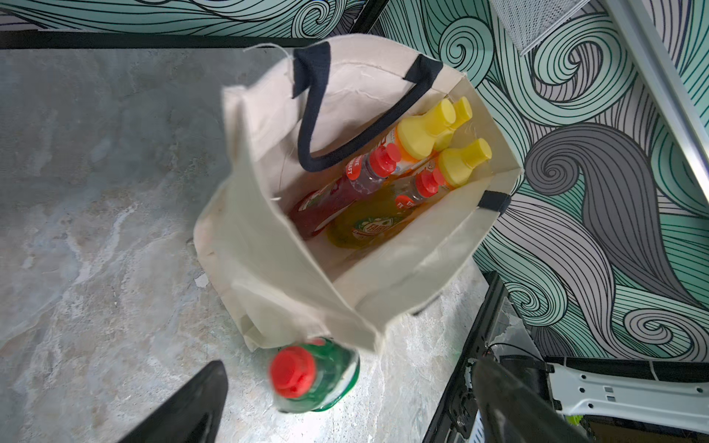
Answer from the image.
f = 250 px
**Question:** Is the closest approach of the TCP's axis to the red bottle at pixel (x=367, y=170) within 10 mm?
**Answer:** no

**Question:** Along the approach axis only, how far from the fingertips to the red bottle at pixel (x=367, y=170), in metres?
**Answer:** roughly 0.208 m

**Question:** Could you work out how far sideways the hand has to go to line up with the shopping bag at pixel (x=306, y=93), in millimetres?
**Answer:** left: 32 mm

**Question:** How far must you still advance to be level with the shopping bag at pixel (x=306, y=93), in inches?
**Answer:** roughly 5.7 in

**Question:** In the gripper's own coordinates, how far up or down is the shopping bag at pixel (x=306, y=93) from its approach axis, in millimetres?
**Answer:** up: 87 mm

